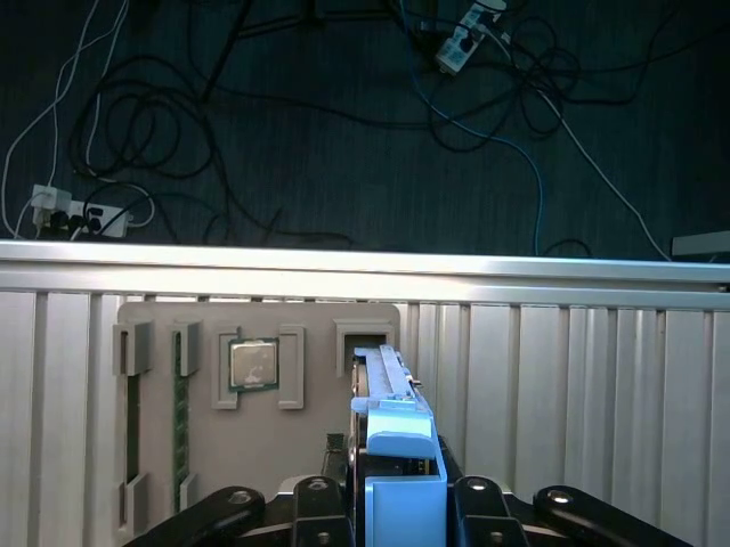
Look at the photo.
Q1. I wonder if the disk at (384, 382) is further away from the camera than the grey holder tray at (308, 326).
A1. Nope.

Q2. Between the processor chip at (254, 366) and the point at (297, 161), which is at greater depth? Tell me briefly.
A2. the point at (297, 161)

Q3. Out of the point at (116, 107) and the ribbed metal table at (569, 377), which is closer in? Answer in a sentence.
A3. Pretty sure it's the ribbed metal table at (569, 377).

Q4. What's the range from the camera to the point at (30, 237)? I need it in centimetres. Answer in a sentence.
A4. The depth is 113.2 cm.

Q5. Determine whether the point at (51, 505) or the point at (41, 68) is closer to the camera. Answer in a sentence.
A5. The point at (51, 505) is closer.

